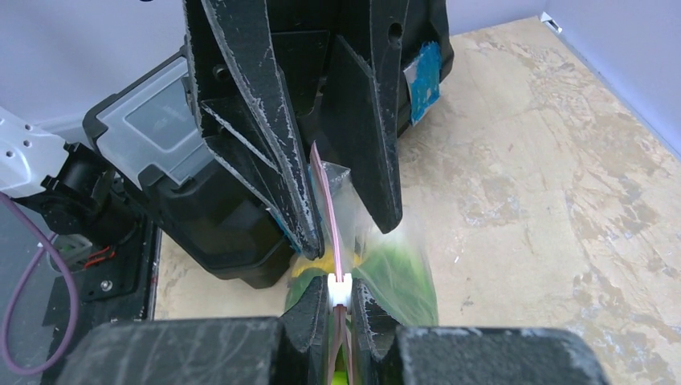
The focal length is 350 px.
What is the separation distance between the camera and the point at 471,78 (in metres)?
0.585

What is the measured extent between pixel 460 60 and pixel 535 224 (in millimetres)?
333

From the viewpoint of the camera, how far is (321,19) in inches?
5.78

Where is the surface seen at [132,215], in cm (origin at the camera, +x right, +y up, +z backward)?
(-29.9, -2.6, -48.3)

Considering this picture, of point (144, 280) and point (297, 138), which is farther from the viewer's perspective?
point (144, 280)

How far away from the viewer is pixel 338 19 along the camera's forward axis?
0.149 meters

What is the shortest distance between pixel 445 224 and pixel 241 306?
27.3cm

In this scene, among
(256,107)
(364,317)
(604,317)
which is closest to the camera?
(364,317)

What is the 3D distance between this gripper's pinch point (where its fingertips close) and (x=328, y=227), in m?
0.024

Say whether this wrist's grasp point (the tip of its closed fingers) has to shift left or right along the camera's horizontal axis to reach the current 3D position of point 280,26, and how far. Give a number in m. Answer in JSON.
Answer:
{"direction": "left", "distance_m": 0.025}

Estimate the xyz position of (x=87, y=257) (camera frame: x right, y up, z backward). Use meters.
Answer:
(-0.352, -0.083, -0.469)

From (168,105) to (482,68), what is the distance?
1.651 feet

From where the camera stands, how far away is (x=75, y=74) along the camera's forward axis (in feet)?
1.948

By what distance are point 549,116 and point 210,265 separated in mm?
509

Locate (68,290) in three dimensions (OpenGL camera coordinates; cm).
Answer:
(-35.0, -11.8, -43.4)

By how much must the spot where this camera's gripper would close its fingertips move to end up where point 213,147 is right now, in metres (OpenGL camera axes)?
(-0.058, 0.059, -0.012)

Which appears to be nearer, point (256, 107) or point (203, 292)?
point (256, 107)

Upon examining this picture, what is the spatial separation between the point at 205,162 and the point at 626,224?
1.553ft

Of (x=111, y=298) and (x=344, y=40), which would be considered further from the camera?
(x=111, y=298)

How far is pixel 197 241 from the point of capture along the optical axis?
0.994ft

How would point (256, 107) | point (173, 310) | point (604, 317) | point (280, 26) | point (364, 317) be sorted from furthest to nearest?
1. point (173, 310)
2. point (604, 317)
3. point (280, 26)
4. point (256, 107)
5. point (364, 317)

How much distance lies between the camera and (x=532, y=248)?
41.4 cm

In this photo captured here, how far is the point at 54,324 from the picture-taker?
1.411 feet

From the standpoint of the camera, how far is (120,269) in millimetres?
457

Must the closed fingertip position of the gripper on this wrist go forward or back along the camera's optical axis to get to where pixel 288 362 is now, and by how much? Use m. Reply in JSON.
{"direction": "back", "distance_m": 0.105}

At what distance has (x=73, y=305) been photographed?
432 millimetres

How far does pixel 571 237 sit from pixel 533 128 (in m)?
0.177
